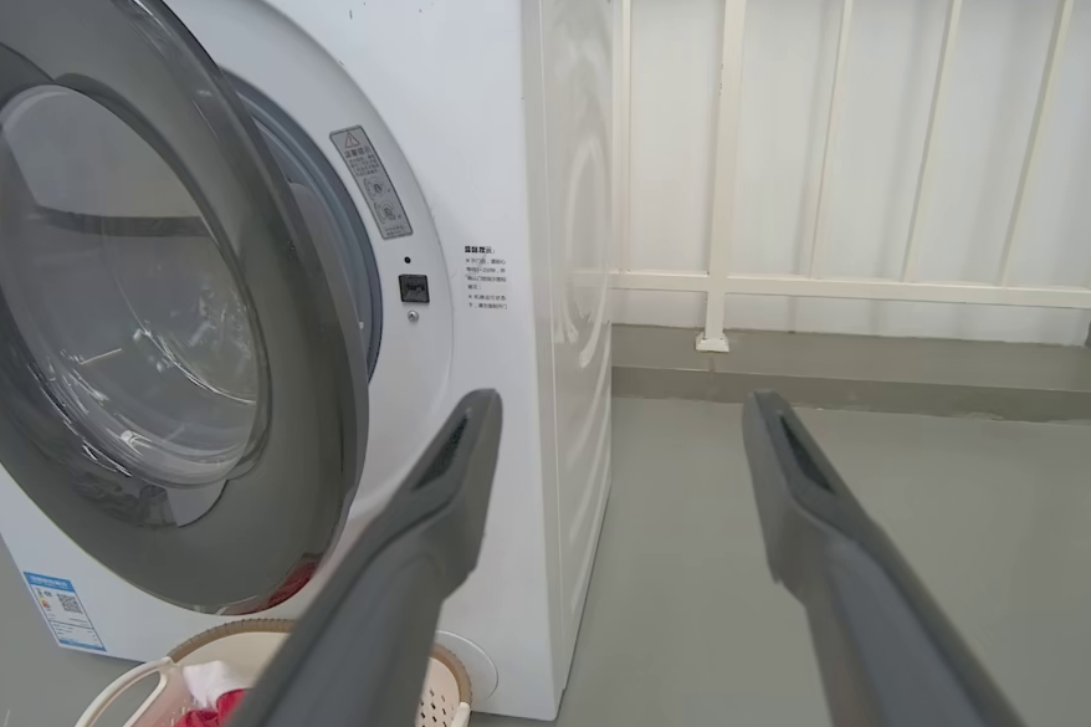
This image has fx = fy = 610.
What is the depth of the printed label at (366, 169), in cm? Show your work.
Real span ≈ 8.4 cm
Endpoints: (345, 130), (401, 236)
Span in the image = √((401 - 345)² + (236 - 130)²) = 120 px
Depth = focal length × real span / span in the image = 610 × 8.4 / 120 = 42.7 cm
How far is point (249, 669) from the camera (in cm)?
53.7
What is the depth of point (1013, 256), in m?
1.18
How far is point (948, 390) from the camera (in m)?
1.16
